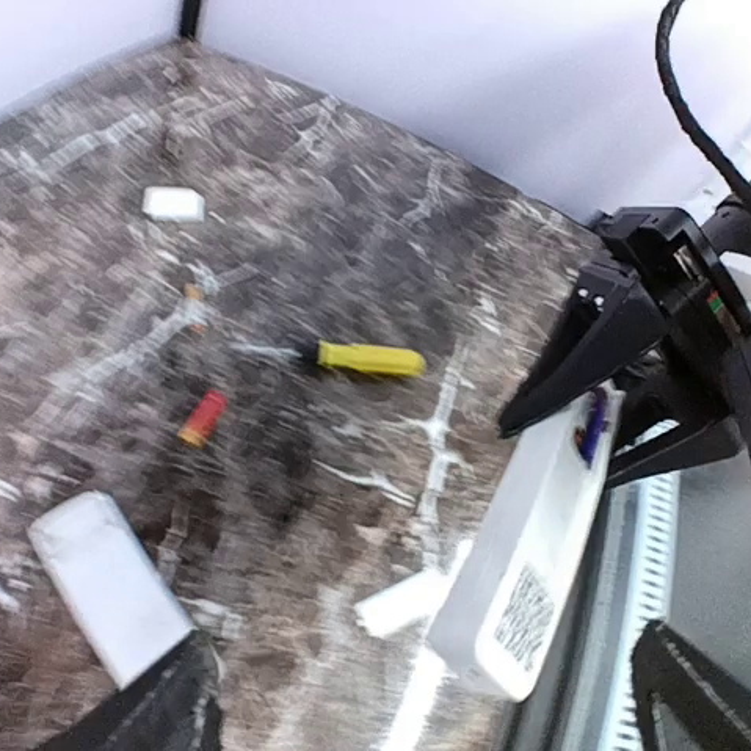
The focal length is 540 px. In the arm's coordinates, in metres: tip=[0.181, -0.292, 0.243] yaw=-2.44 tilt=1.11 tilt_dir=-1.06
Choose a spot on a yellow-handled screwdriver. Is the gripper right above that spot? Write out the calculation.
Yellow-handled screwdriver: at (370, 359)
Spot straight below the gripper: (283, 703)
Error right in the picture ≈ 0.038 m
Error up in the picture ≈ 0.248 m
Picture right, in the arm's axes = (cos(yaw), sin(yaw)) = (cos(-2.44), sin(-2.44)) = (-0.764, -0.645)
Picture up, in the arm's axes = (-sin(yaw), cos(yaw)) = (0.645, -0.764)
Move = error right × picture right + error up × picture up = 0.038 × (-0.764, -0.645) + 0.248 × (0.645, -0.764) = (0.131, -0.214) m
Target = tip + move = (0.181, -0.292) + (0.131, -0.214) = (0.312, -0.506) m
Distance to move = √(0.131² + (-0.214)²) = 0.251 m
Lined up (within 0.02 m)? 0.251 ≥ 0.02, so no
